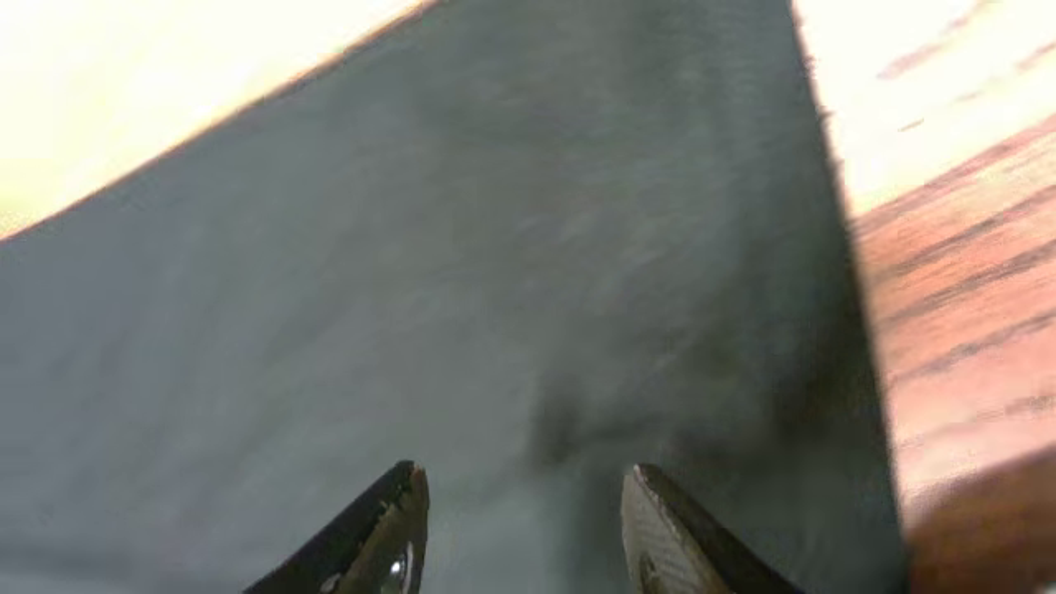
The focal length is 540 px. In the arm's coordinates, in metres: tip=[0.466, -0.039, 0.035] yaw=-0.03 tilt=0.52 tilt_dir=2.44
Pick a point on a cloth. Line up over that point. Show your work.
Cloth: pixel (413, 248)
Spot straight below the gripper: (592, 418)
Offset right in the image ≈ -0.054 m
Offset up in the image ≈ 0.041 m
Image right, in the arm's axes = (cos(yaw), sin(yaw)) = (cos(-0.03), sin(-0.03)) = (1.000, -0.030)
Image up, in the arm's axes = (-sin(yaw), cos(yaw)) = (0.030, 1.000)
Move = offset right × image right + offset up × image up = -0.054 × (1.000, -0.030) + 0.041 × (0.030, 1.000) = (-0.053, 0.043) m
Goal = tip + move = (0.466, -0.039) + (-0.053, 0.043) = (0.413, 0.004) m
Distance to move = √((-0.053)² + 0.043²) = 0.068 m
Lined up before the move (within 0.02 m)? 0.068 ≥ 0.02, so no
